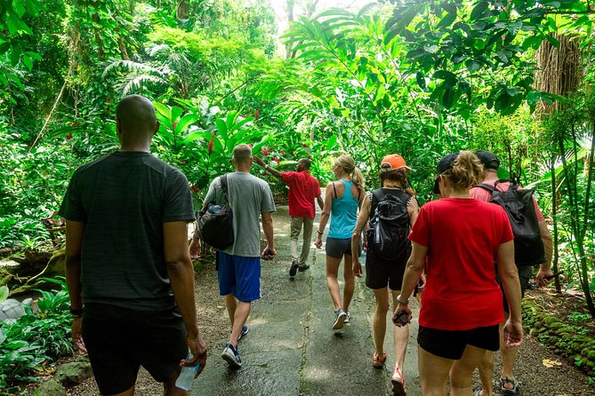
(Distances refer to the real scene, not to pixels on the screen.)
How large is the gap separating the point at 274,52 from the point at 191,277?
63.6 feet

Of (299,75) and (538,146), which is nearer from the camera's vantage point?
(538,146)

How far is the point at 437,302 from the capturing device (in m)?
2.15

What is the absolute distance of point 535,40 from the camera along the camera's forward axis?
2.86m

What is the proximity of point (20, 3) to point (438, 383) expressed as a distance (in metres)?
4.10

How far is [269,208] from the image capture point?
3744 mm

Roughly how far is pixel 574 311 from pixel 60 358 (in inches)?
229

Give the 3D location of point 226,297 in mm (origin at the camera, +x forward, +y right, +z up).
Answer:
(3758, -722, -1007)

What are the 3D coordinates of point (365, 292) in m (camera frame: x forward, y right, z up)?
(5.56, 1.03, -1.42)

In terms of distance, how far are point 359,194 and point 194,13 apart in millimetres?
12818

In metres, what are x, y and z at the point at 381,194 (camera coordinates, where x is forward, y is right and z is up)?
(3.29, 0.75, 0.04)

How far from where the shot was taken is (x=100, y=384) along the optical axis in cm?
180

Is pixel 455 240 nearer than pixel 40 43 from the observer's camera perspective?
Yes

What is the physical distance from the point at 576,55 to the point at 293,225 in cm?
551

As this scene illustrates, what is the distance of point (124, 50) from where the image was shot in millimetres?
9781

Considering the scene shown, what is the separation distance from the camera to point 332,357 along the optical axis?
11.8 ft

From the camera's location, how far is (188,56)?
1019 centimetres

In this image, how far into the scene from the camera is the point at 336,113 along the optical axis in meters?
6.34

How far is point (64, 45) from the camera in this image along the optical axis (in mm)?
9133

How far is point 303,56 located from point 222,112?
584 cm

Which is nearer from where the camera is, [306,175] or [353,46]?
[353,46]

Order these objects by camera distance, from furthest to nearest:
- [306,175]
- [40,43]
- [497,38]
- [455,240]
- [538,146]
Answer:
1. [40,43]
2. [306,175]
3. [538,146]
4. [497,38]
5. [455,240]

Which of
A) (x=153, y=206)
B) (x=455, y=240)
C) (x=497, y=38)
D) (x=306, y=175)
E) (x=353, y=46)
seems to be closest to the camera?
(x=153, y=206)
